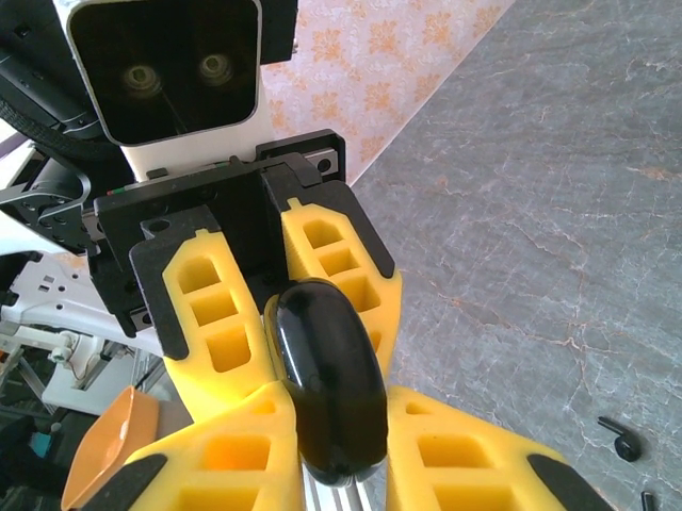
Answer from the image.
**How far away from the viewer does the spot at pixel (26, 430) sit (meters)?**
2.527 m.

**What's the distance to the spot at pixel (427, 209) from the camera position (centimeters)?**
54.5 cm.

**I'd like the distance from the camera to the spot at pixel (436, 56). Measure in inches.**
28.2 in.

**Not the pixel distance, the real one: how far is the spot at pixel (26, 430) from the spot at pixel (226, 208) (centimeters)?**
325.3 cm.

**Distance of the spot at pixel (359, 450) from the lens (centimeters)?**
8.1 cm.

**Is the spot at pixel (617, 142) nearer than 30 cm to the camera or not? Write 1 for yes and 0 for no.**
0

